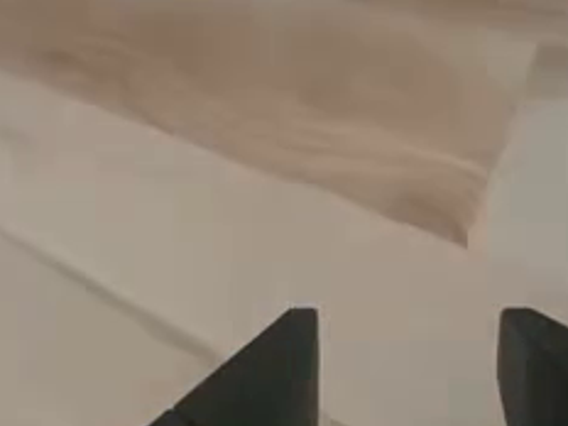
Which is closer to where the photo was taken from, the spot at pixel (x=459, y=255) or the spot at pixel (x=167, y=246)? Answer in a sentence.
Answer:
The spot at pixel (x=459, y=255) is nearer the lens.
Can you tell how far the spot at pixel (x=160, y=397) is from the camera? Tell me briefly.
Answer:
19.5 centimetres or so.
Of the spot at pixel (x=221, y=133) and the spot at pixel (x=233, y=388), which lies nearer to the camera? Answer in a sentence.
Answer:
Pretty sure it's the spot at pixel (x=233, y=388).
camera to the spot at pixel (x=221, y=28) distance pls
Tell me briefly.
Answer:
Close to 20.3 centimetres.
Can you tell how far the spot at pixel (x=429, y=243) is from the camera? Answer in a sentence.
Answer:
It's about 16.2 centimetres away.
